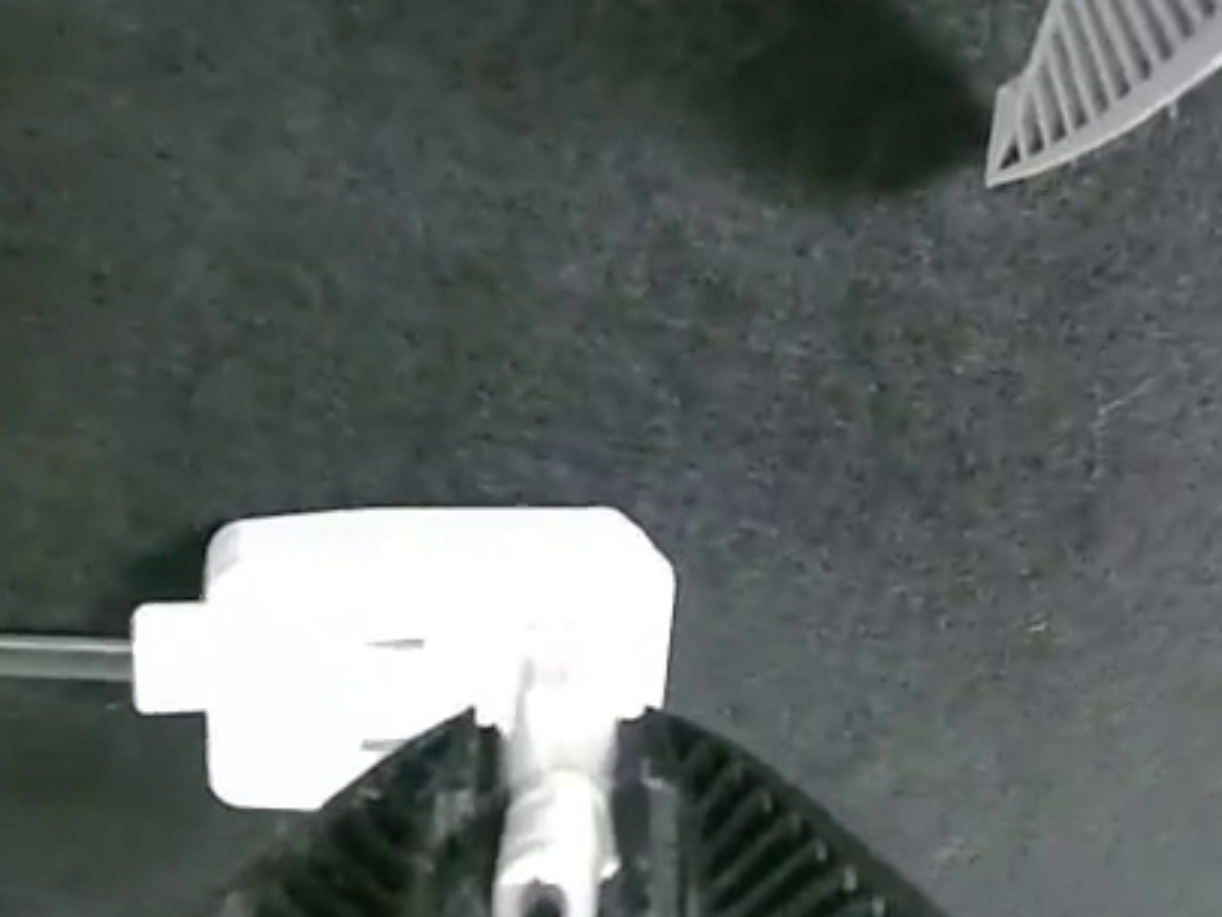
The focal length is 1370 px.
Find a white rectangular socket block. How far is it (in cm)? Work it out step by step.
Pixel: (339, 631)
Opposite edges: (134, 677), (672, 628)
Span in pixels = sqrt((672 - 134)^2 + (677 - 628)^2) = 540 px
Actual span: about 6.0 cm
Depth = focal length * actual span / span in pixels = 1370 * 6.0 / 540 = 15.2 cm
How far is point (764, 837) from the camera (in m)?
0.116
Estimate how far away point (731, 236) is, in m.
0.155
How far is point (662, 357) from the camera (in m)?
0.158
